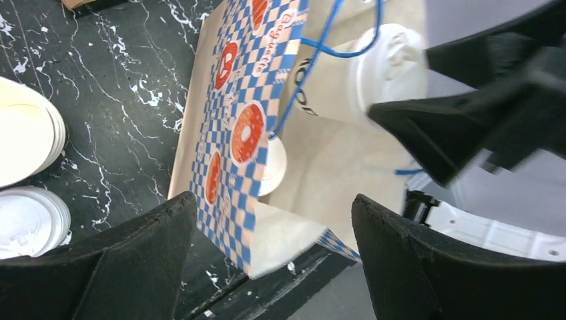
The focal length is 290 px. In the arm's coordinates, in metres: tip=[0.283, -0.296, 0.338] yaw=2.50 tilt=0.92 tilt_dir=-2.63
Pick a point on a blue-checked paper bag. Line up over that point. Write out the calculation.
Blue-checked paper bag: pixel (229, 183)
Going straight down, the gripper lands at: (219, 178)
Error right in the image ≈ 0.005 m
Error up in the image ≈ -0.002 m
Image right, in the arm's axes = (cos(yaw), sin(yaw)) = (cos(2.50), sin(2.50)) = (-0.801, 0.598)
Image up, in the arm's axes = (-sin(yaw), cos(yaw)) = (-0.598, -0.801)
Move = error right × image right + error up × image up = 0.005 × (-0.801, 0.598) + (-0.002) × (-0.598, -0.801) = (-0.003, 0.005) m
Goal = tip + move = (0.283, -0.296) + (-0.003, 0.005) = (0.280, -0.291) m
Length of the move = √((-0.003)² + 0.005²) = 0.006 m
Already lined up (within 0.02 m)? 0.006 < 0.02, so yes
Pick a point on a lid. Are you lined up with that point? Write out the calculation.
Lid: pixel (26, 125)
Going straight down, the gripper lands at: (219, 178)
Error right in the image ≈ -0.137 m
Error up in the image ≈ 0.043 m
Image right, in the arm's axes = (cos(yaw), sin(yaw)) = (cos(2.50), sin(2.50)) = (-0.801, 0.598)
Image up, in the arm's axes = (-sin(yaw), cos(yaw)) = (-0.598, -0.801)
Move = error right × image right + error up × image up = -0.137 × (-0.801, 0.598) + 0.043 × (-0.598, -0.801) = (0.084, -0.116) m
Goal = tip + move = (0.283, -0.296) + (0.084, -0.116) = (0.367, -0.412) m
Length of the move = √(0.084² + (-0.116)²) = 0.143 m
Lined up (within 0.02 m)? 0.143 ≥ 0.02, so no
